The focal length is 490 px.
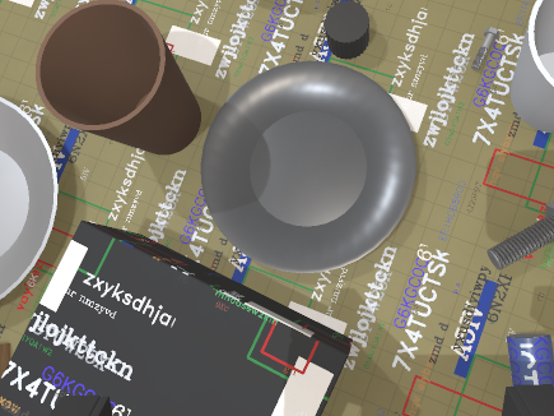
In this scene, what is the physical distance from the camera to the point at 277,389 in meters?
0.261

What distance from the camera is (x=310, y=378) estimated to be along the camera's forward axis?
259mm

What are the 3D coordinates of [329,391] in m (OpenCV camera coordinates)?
(0.028, 0.096, 0.256)

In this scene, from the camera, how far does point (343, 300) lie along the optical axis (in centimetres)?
34.1

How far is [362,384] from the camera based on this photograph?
33.0 cm

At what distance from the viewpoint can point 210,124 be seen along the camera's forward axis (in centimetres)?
38.0

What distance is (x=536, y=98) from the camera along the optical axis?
0.290 meters

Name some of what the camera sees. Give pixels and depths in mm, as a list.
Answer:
- box (168, 383): 272 mm
- battery (531, 359): 290 mm
- plate (308, 166): 357 mm
- cup (116, 77): 358 mm
- bolt (540, 232): 307 mm
- cap (347, 29): 345 mm

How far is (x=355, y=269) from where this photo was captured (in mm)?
343

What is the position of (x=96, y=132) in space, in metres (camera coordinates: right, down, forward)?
(-0.104, -0.044, 0.293)

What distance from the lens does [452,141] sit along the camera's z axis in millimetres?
345
